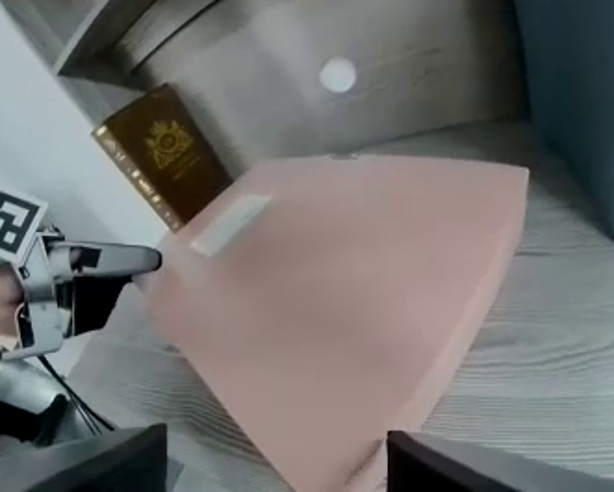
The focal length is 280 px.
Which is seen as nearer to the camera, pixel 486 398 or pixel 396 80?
pixel 486 398

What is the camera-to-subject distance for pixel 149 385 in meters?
0.238

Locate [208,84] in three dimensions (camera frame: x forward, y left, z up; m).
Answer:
(0.418, 0.150, 0.266)

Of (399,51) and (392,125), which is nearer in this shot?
(399,51)

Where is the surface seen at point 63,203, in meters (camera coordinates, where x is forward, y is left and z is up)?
(0.751, 0.804, 0.178)

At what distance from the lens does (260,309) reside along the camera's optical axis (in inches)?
5.19

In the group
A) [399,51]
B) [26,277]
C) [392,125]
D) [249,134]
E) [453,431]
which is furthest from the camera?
[249,134]

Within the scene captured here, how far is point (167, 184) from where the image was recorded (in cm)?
40.7

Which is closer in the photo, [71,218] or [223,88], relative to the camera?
[223,88]

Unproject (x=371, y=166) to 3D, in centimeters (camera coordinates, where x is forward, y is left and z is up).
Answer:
(25.1, -5.8, 7.1)

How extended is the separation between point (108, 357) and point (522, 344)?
442 millimetres

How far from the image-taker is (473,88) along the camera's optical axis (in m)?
0.338

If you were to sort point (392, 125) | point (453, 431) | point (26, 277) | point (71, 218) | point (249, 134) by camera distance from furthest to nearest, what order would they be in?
1. point (71, 218)
2. point (249, 134)
3. point (392, 125)
4. point (26, 277)
5. point (453, 431)

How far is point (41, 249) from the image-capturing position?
18.3 centimetres

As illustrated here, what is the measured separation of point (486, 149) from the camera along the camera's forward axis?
0.314 m

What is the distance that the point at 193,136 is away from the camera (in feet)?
1.519

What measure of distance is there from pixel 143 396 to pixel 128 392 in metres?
0.031

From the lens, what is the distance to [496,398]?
134mm

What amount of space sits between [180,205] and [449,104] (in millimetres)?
422

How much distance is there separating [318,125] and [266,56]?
12.7cm

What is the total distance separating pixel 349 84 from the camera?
38.3 centimetres

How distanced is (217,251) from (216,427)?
0.153 meters

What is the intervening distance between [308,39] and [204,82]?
0.582 ft
